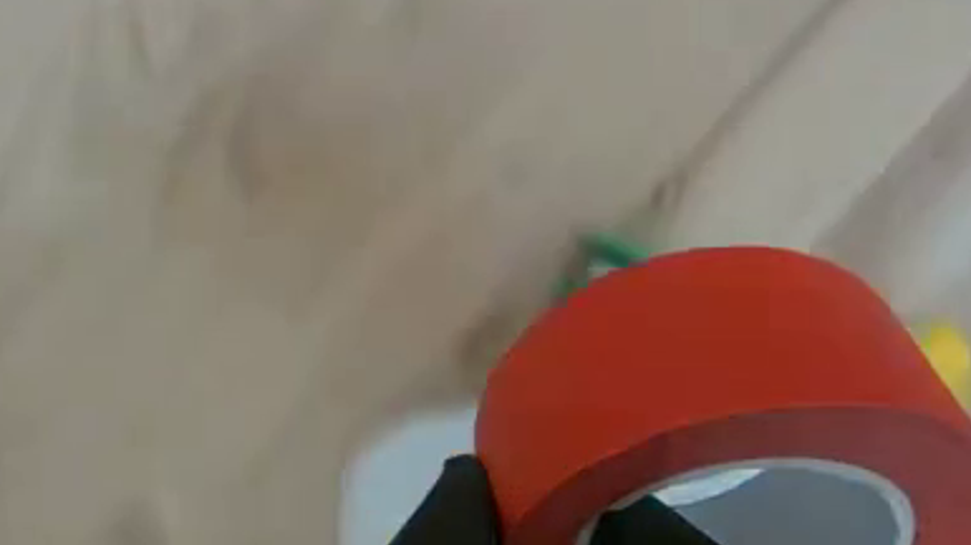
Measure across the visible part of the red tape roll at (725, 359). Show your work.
Real size ~ 5.2 cm
Opposite edges: (495, 492), (967, 414)
Size in pixels = sqrt((967 - 495)**2 + (492 - 414)**2) = 478 px
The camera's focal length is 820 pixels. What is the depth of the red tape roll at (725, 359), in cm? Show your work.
Depth = focal length * real size / size in pixels = 820 * 5.2 / 478 = 8.9 cm
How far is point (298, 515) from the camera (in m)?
0.210
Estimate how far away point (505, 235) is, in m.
0.199
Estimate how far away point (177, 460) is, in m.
0.198
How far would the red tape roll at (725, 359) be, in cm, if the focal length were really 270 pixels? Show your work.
Depth = focal length * real size / size in pixels = 270 * 5.2 / 478 = 2.9 cm
